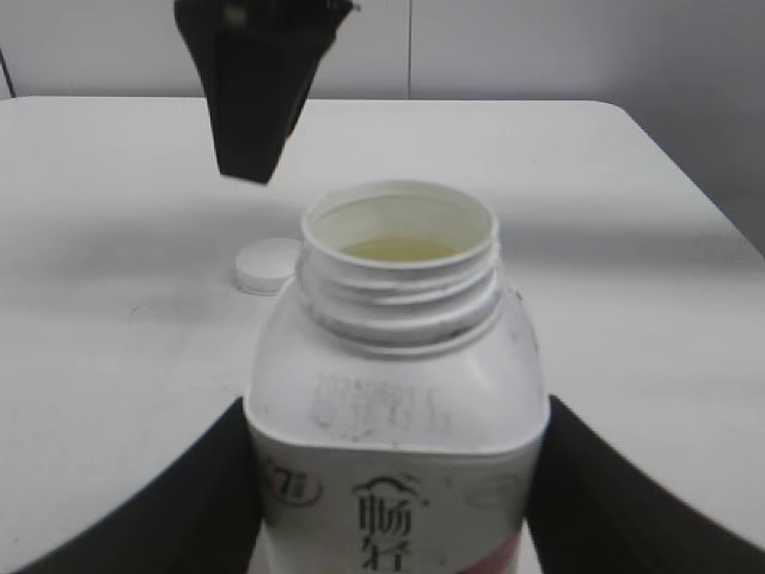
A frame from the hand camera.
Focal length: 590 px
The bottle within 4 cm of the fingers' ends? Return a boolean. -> true
